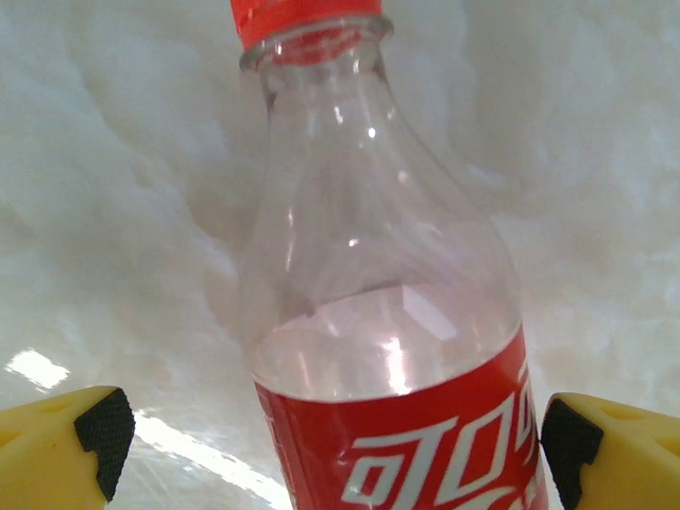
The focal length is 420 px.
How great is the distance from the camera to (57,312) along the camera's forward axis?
115mm

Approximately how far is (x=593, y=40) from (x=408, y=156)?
73 mm

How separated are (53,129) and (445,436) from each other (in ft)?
0.394

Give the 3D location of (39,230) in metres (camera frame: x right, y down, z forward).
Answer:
(-0.079, -0.008, 0.111)

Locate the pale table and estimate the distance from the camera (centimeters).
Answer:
[117, 213], 11.4 centimeters

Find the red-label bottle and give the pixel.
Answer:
[372,319]

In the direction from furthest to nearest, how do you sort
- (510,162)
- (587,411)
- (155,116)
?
(510,162)
(155,116)
(587,411)

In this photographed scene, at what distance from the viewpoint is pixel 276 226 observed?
0.398 ft

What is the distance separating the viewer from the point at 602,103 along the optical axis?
136 millimetres

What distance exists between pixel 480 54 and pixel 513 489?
0.384 feet

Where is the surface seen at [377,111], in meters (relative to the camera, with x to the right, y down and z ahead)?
(0.013, -0.042, 0.120)

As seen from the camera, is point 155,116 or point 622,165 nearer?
point 155,116

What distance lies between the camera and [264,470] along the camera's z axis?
132mm

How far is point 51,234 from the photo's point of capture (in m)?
0.112

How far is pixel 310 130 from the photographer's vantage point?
0.119 m

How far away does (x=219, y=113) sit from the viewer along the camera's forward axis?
0.378 ft

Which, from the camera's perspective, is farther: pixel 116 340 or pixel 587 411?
pixel 116 340

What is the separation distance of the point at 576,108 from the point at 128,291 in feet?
0.491

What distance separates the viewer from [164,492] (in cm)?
12.6
